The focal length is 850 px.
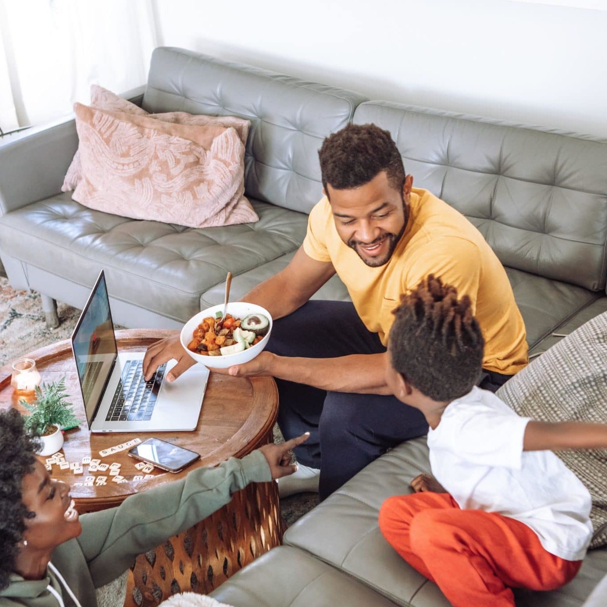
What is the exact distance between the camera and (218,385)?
214cm

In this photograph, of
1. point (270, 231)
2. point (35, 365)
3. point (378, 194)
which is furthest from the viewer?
point (270, 231)

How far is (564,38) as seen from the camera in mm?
2768

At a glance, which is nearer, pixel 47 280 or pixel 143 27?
pixel 47 280

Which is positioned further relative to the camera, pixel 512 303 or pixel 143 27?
pixel 143 27

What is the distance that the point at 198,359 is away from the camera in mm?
1997

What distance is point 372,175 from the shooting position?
73.4 inches

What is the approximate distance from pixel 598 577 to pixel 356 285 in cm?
90

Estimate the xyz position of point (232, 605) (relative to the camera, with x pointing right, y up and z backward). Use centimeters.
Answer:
(-13, -55, -153)

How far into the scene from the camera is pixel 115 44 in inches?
161

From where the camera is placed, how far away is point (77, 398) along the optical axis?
6.95 feet

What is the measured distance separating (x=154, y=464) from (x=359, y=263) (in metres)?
0.70

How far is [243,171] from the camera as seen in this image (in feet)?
10.4

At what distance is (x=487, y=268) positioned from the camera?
196cm

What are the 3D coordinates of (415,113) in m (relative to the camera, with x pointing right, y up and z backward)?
(0.36, 0.62, -2.79)

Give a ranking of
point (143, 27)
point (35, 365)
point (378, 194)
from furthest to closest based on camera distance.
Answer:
point (143, 27) > point (35, 365) > point (378, 194)

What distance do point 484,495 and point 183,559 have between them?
27.2 inches

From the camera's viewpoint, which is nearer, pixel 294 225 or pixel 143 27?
pixel 294 225

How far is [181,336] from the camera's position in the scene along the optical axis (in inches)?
82.0

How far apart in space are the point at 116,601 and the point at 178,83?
2.08 m

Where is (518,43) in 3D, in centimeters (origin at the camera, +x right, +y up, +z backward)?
(72, 87, -288)

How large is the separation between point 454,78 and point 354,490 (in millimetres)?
1765

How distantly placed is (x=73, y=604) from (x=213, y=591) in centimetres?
27
